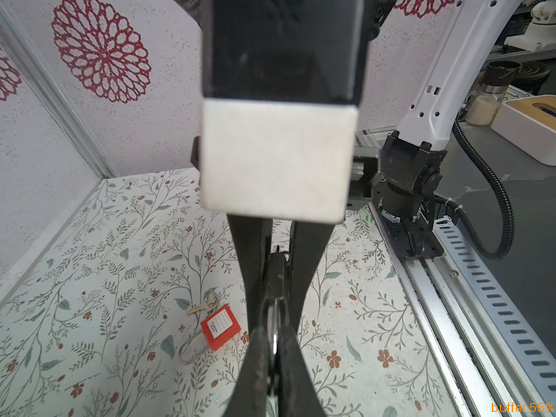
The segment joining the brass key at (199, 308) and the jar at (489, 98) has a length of 79.8 centimetres.
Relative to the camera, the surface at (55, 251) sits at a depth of 50.3 centimetres.
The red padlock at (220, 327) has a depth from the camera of 33.1 centimetres.
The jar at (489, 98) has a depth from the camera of 59.0 centimetres.
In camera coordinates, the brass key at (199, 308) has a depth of 37.4 centimetres.
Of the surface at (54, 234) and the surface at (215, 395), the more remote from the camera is the surface at (54, 234).
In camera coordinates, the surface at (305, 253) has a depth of 11.3 centimetres.
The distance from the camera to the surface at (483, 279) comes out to 35.3 centimetres.
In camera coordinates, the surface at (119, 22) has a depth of 50.8 centimetres.
